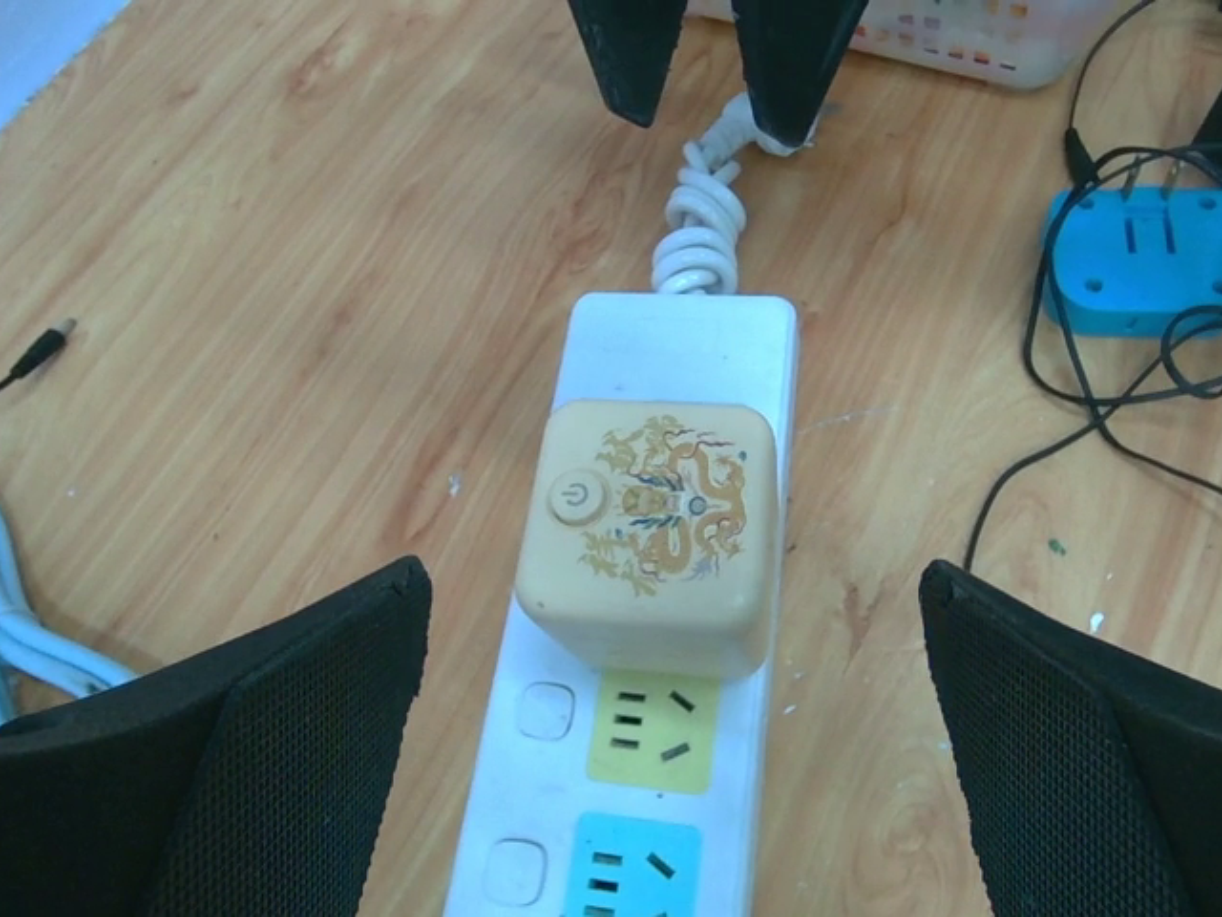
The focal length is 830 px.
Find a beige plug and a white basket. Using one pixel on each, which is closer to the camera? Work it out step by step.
Beige plug: pixel (644, 583), depth ≈ 18.1 cm
White basket: pixel (1011, 42), depth ≈ 31.3 cm
Compare the depths: 18.1 < 31.3
Answer: beige plug
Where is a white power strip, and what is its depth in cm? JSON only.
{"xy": [560, 826], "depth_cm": 21.8}
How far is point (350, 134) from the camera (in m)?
0.39
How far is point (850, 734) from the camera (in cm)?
24.6
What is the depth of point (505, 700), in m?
0.24
